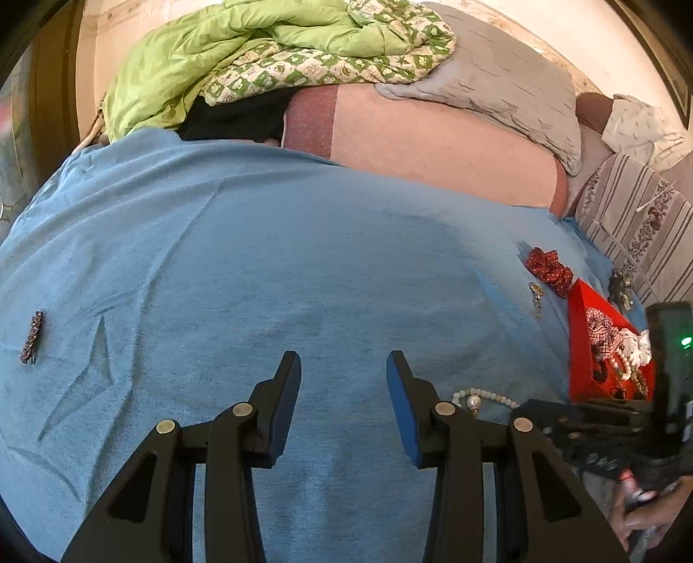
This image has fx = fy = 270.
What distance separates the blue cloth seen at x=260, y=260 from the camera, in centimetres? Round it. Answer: About 25 centimetres.
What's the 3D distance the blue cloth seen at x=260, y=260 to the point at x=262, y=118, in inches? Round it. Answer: The distance is about 17 inches.
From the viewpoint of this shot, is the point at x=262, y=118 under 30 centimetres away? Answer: No.
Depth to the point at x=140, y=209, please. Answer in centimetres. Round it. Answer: Roughly 26 centimetres.
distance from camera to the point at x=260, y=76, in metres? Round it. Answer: About 0.38 metres.
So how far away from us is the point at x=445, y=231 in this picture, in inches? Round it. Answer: The point at x=445, y=231 sits about 14 inches away.
